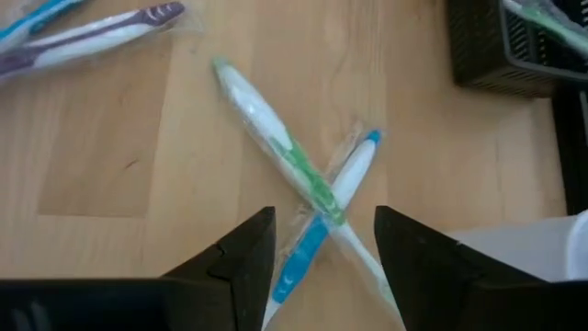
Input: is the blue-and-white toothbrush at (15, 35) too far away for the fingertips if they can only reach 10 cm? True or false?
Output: True
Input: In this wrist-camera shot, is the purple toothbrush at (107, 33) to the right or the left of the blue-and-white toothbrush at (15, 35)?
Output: Right
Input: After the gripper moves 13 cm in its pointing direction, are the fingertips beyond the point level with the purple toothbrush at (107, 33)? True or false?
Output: True
